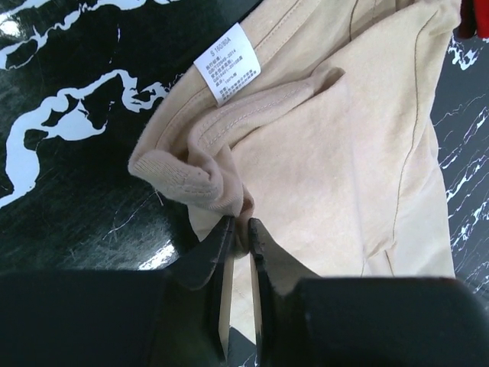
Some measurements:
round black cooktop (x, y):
round black cooktop not found
distance from fingertips to the white label:
81 millimeters
the tan shirt seen at 344,153 side-to-side offset relative to the gripper:
right: 68 millimeters
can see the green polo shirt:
no
